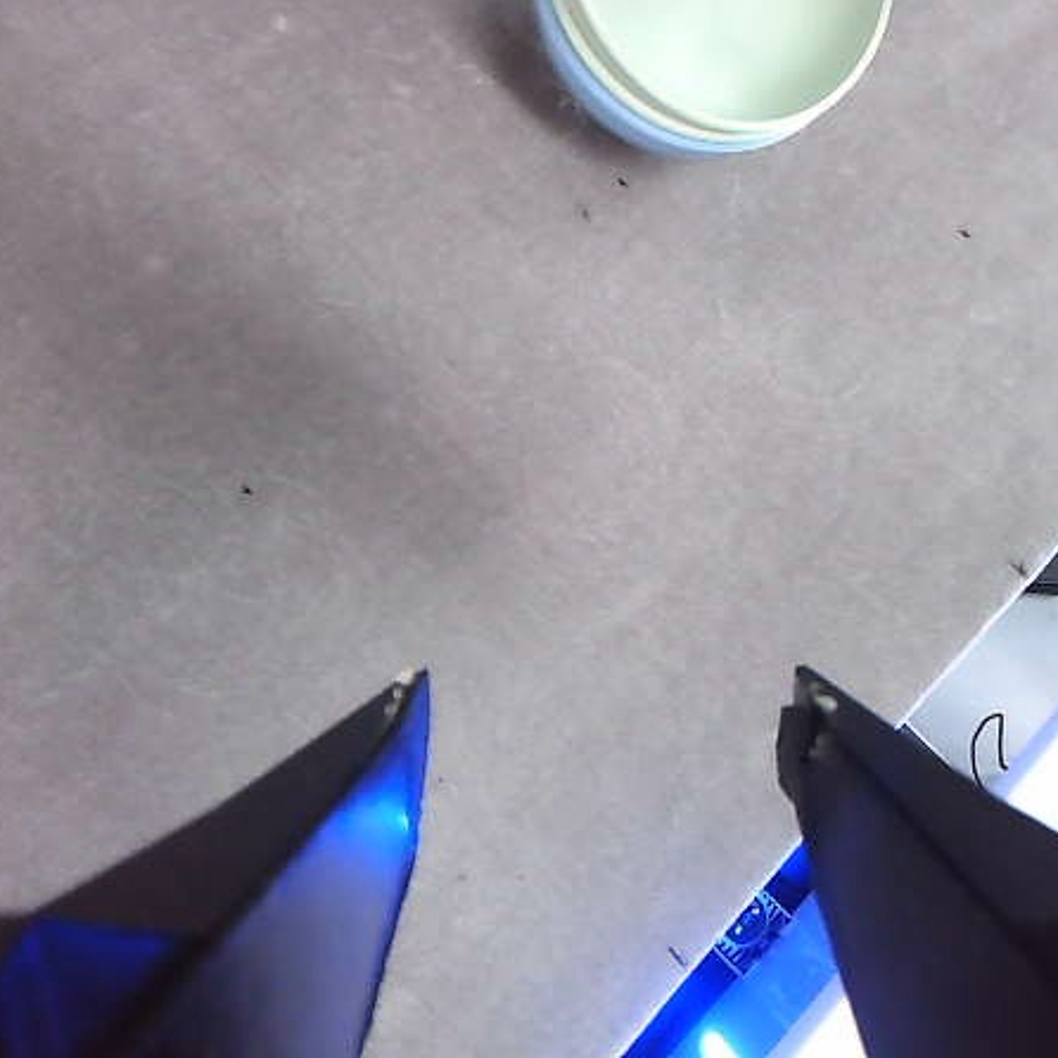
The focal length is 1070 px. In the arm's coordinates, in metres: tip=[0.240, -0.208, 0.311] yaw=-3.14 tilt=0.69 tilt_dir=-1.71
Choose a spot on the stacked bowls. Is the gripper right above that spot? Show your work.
Stacked bowls: pixel (715, 27)
Spot straight below the gripper: (522, 804)
Error right in the picture ~ 0.070 m
Error up in the picture ~ 0.309 m
Picture right, in the arm's axes = (cos(yaw), sin(yaw)) = (cos(-3.14), sin(-3.14)) = (-1.000, -0.002)
Picture up, in the arm's axes = (-sin(yaw), cos(yaw)) = (0.002, -1.000)
Move = error right * picture right + error up * picture up = 0.070 * (-1.000, -0.002) + 0.309 * (0.002, -1.000) = (-0.069, -0.309) m
New position = tip + move = (0.240, -0.208) + (-0.069, -0.309) = (0.171, -0.517) m
Distance to move = sqrt((-0.069)**2 + (-0.309)**2) = 0.317 m
Lined up (within 0.02 m)? 0.317 >= 0.02, so no
